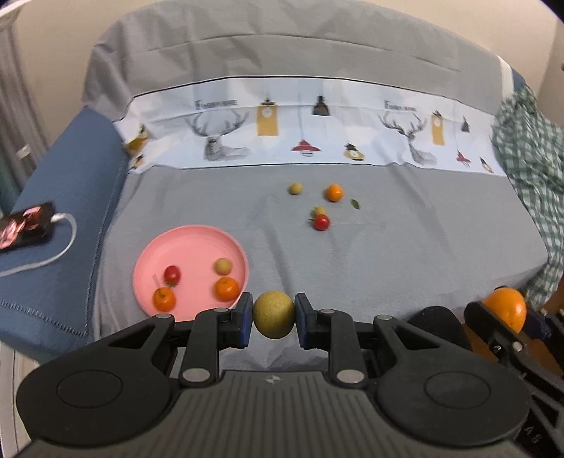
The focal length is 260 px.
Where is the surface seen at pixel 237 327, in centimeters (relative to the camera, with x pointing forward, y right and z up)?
(10.0, -1.5, -3.7)

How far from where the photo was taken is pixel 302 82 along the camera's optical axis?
680mm

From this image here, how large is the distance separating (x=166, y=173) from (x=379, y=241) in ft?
1.71

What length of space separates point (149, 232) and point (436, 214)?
2.180 feet

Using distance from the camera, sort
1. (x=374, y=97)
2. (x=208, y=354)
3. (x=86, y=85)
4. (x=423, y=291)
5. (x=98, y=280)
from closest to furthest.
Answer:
1. (x=208, y=354)
2. (x=98, y=280)
3. (x=423, y=291)
4. (x=86, y=85)
5. (x=374, y=97)

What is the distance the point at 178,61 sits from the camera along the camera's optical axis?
0.56m

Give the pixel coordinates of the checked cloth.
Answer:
(529,162)

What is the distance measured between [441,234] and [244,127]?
23.80 inches

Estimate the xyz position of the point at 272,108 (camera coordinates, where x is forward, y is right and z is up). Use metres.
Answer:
(0.709, -0.009, 0.375)

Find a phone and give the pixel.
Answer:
(26, 227)

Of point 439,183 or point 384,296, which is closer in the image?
point 384,296

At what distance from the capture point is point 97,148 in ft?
1.56

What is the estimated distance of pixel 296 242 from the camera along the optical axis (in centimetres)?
50.3

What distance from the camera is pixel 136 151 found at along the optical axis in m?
0.65

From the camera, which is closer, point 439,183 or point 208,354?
point 208,354

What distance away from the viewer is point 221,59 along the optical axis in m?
0.59

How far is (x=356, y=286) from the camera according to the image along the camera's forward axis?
44.4cm

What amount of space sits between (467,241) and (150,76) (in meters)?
0.94

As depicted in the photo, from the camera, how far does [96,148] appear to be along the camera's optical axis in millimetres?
470
